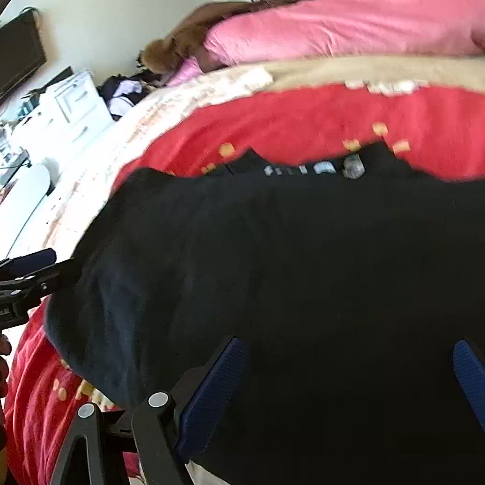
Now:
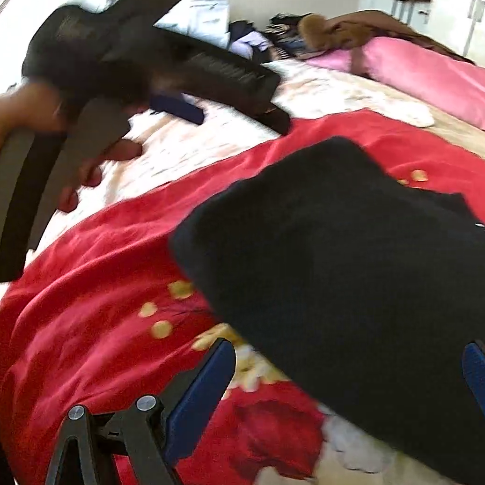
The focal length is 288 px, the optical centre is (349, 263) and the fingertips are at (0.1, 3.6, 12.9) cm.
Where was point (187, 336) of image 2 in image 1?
[73, 392]
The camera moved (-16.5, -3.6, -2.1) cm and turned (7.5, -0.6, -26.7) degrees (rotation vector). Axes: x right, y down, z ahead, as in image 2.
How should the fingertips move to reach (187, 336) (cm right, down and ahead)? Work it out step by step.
Same point in image 1: (73, 392)
Lens distortion: too large to triangulate
Estimated depth ≈ 15.6 cm
Right of the camera ≈ -10.2 cm
Down from the camera ≈ 4.6 cm
Offset = (right, down, depth) - fingertips = (-10.2, 4.6, 15.6) - (0.1, 3.6, 12.9) = (-10.3, 1.0, 2.7) cm
Between the fingers? no
